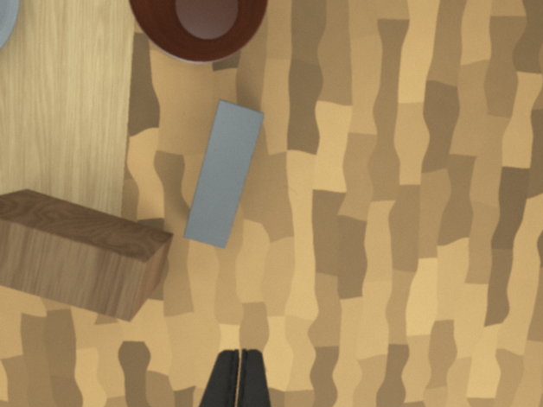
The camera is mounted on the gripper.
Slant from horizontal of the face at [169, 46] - 60 degrees
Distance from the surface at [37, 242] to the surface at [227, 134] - 16cm
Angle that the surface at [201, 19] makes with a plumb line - 90 degrees
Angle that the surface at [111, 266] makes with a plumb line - 90 degrees
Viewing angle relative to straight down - 11 degrees
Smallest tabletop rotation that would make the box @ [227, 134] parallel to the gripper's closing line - 72 degrees
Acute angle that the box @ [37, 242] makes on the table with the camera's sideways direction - 18 degrees
